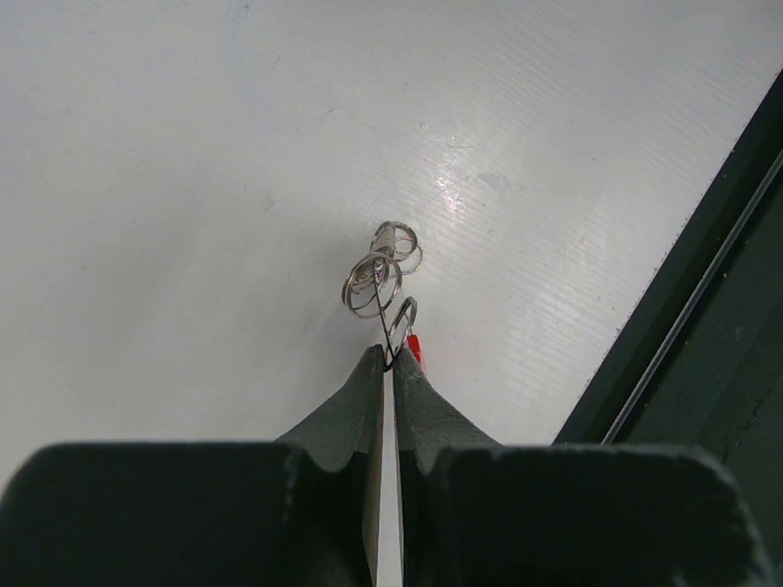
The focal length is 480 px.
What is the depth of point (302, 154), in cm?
28.8
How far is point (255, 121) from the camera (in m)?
0.287
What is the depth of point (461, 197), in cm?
29.3
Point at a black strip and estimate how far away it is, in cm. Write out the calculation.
Pixel: (743, 171)
Edges: (666, 257), (701, 278)
Span in pixels = √((701 − 666)² + (278 − 257)²) = 41 px
Physical span ≈ 2.7 cm
Distance from the camera = focal length × physical span ÷ span in pixels = 480 × 2.7 ÷ 41 = 31.6 cm
